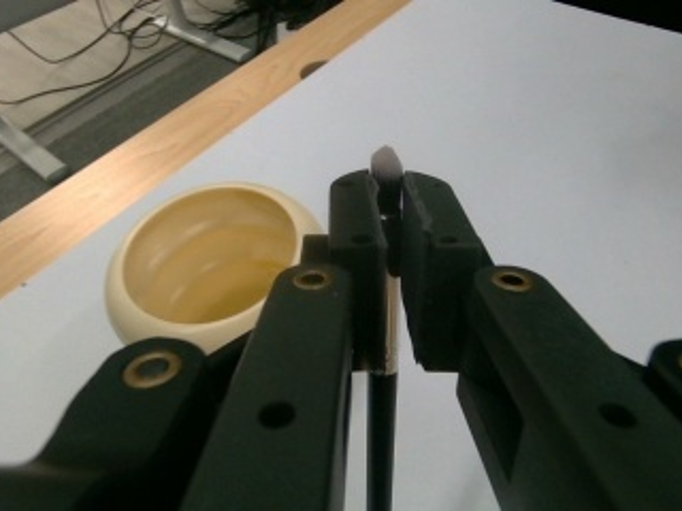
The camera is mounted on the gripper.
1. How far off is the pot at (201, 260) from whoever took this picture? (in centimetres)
About 26.3 centimeters.
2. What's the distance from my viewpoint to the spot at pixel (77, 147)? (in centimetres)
The camera is 151.3 centimeters from the spot at pixel (77, 147).
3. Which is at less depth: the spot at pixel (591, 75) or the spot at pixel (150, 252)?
That's the spot at pixel (150, 252).
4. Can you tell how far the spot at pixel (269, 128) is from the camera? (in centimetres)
It's 42.5 centimeters away.
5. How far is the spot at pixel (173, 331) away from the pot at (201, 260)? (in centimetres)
8.3 centimeters or so.
